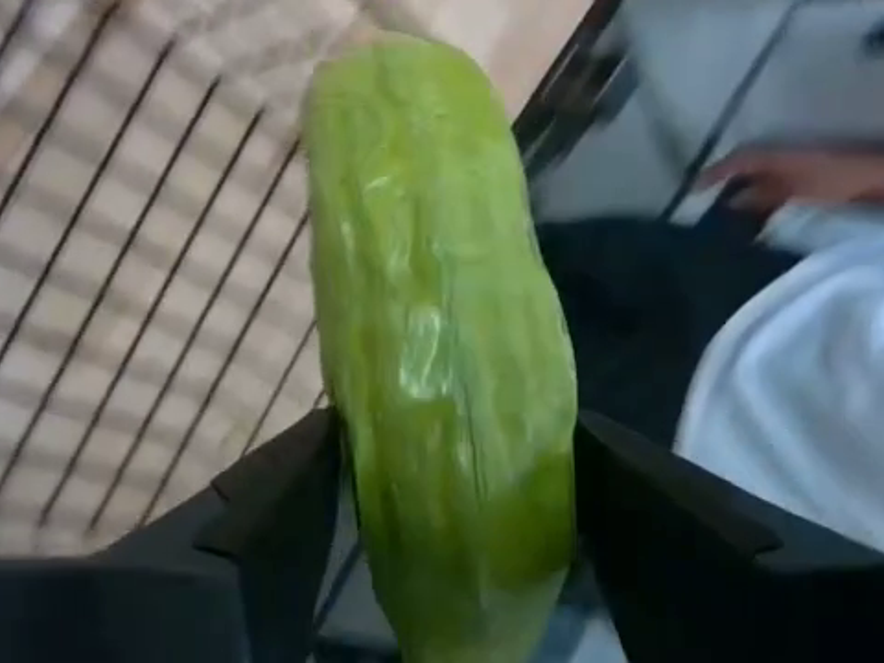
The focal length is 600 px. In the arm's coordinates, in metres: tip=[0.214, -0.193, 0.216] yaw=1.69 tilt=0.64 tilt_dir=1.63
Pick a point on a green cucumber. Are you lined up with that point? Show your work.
Green cucumber: pixel (439, 332)
Going straight down, the gripper lands at: (136, 230)
Offset right in the image ~ -0.014 m (measured parallel to the ground, though from here the point appears right of the landing spot)
Offset up in the image ~ 0.028 m (measured parallel to the ground, though from here the point appears below the landing spot)
Image right, in the arm's axes = (cos(yaw), sin(yaw)) = (cos(1.69), sin(1.69)) = (-0.119, 0.993)
Image up, in the arm's axes = (-sin(yaw), cos(yaw)) = (-0.993, -0.119)
Move = offset right * image right + offset up * image up = -0.014 * (-0.119, 0.993) + 0.028 * (-0.993, -0.119) = (-0.026, -0.017) m
New position = tip + move = (0.214, -0.193) + (-0.026, -0.017) = (0.188, -0.210) m
Distance to move = sqrt((-0.026)**2 + (-0.017)**2) = 0.031 m
Lined up (within 0.02 m)? 0.031 >= 0.02, so no
